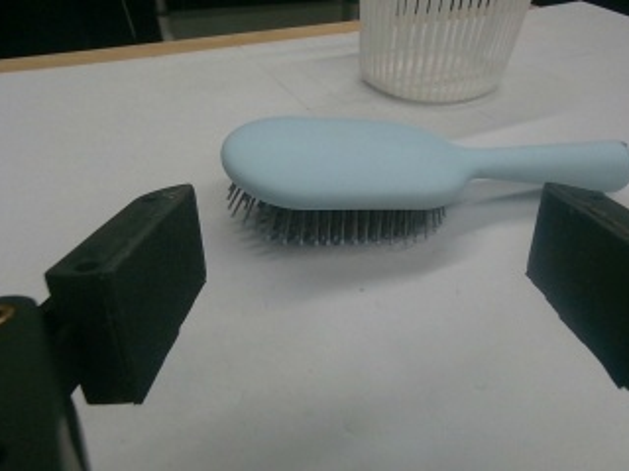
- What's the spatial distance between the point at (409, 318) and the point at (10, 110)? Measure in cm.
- around 30.7 centimetres
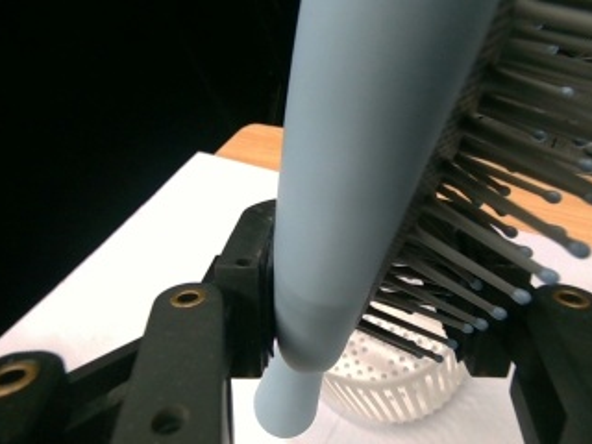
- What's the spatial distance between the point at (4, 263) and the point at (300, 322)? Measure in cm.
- around 114.2 centimetres
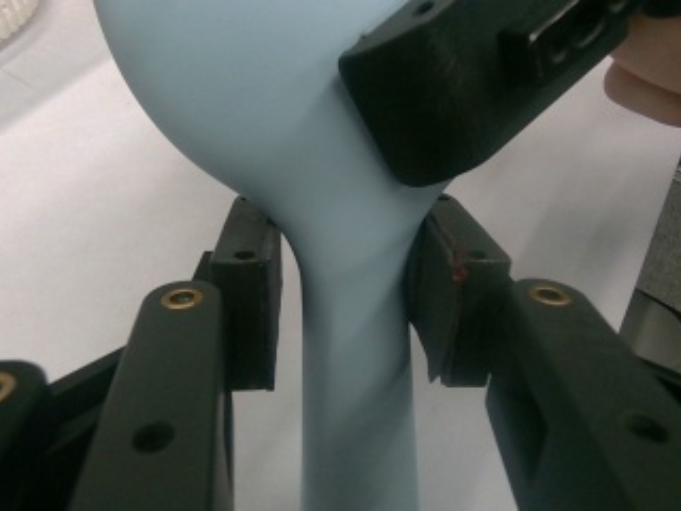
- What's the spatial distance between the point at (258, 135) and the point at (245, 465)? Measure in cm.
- around 10.8 centimetres
